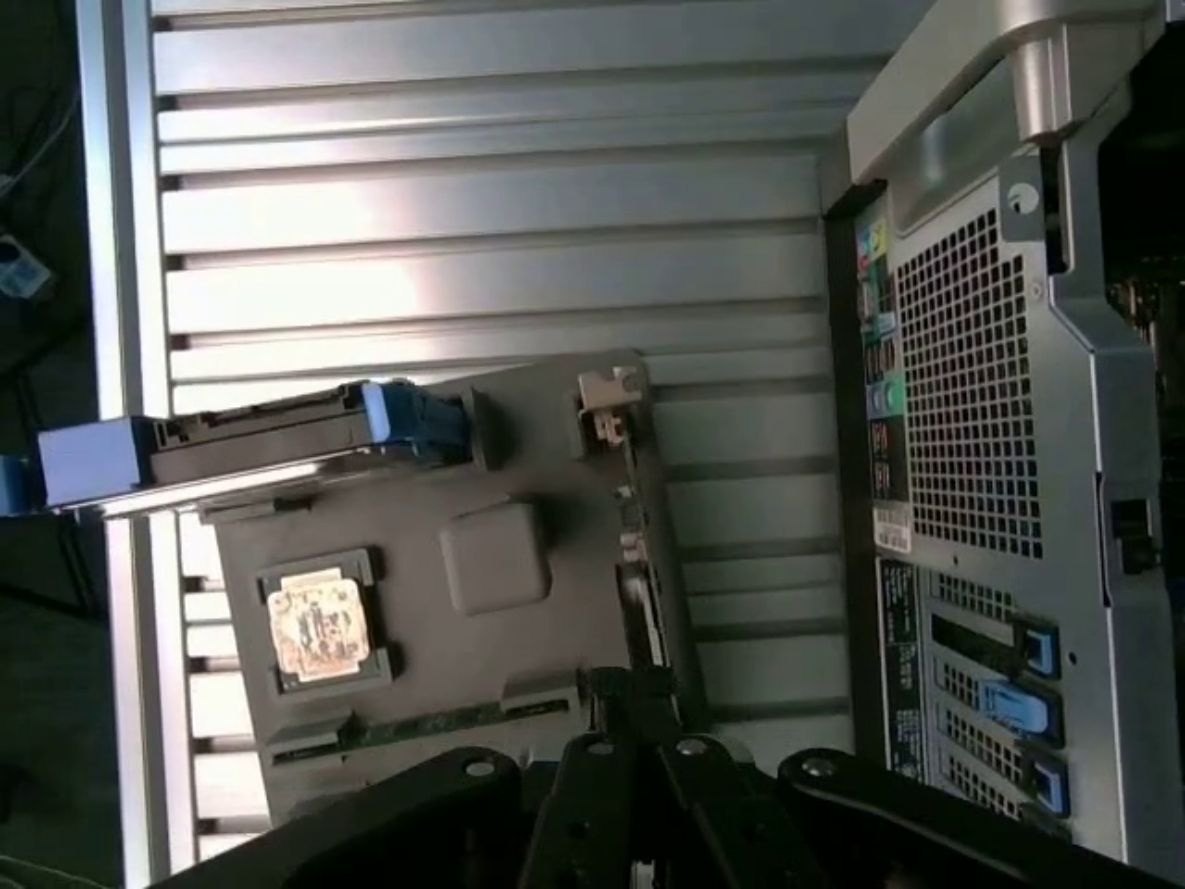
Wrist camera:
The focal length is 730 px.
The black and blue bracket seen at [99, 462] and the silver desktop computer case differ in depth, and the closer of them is the black and blue bracket.
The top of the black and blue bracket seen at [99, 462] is 16.5 cm above the tabletop.
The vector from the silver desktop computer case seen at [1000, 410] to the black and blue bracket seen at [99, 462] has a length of 26.8 cm.
